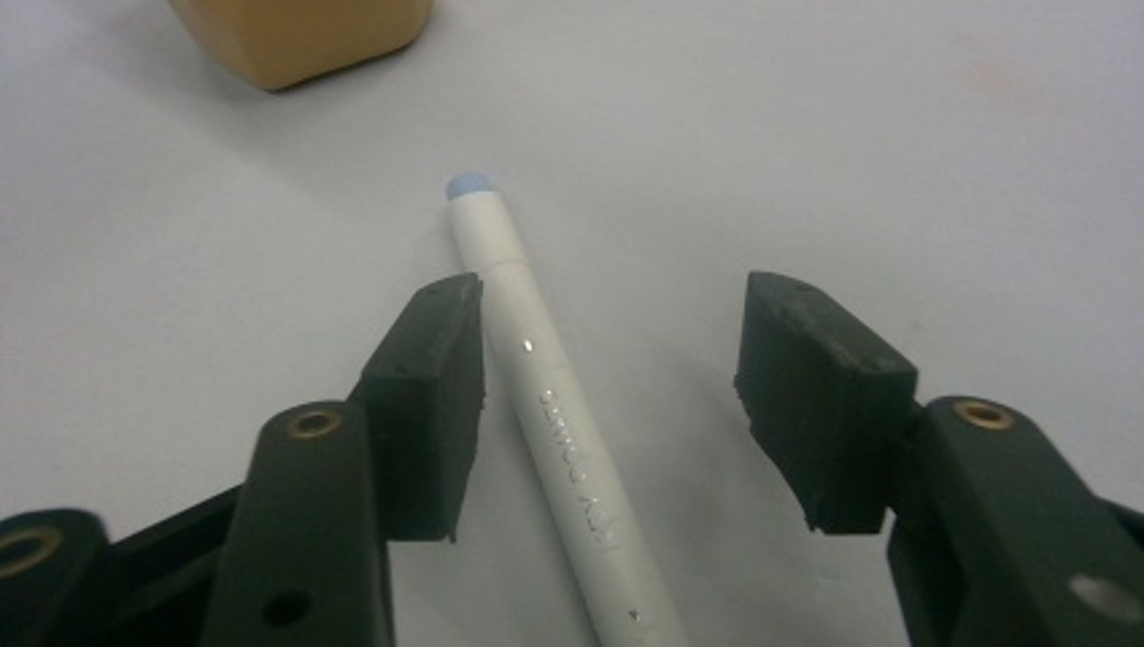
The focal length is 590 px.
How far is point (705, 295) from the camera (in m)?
0.126
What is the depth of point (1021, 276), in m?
0.129
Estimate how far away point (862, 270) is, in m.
0.130
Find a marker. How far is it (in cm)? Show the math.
Pixel: (554, 416)
Opposite edges: (525, 432), (587, 406)
Span in pixels = sqrt((587 - 525)**2 + (432 - 406)**2) = 67 px
Physical span ~ 1.2 cm
Distance = focal length * physical span / span in pixels = 590 * 1.2 / 67 = 10.6 cm
